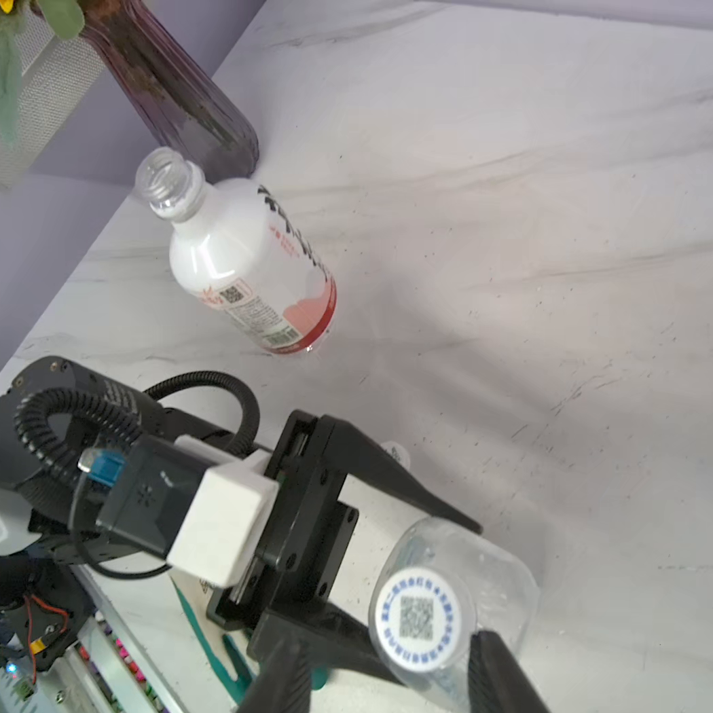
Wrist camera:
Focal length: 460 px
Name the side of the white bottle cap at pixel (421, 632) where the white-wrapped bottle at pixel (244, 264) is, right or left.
Left.
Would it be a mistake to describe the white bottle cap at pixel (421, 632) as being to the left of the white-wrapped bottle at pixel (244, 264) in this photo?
Yes.
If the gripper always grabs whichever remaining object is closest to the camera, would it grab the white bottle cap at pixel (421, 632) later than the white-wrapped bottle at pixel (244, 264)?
No.
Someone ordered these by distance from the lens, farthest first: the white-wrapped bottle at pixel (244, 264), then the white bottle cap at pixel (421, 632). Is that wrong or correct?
Correct.
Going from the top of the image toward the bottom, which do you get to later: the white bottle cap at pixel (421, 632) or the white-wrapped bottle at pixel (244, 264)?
The white bottle cap.
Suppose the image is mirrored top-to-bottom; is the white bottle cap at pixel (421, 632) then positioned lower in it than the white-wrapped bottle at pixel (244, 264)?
No.
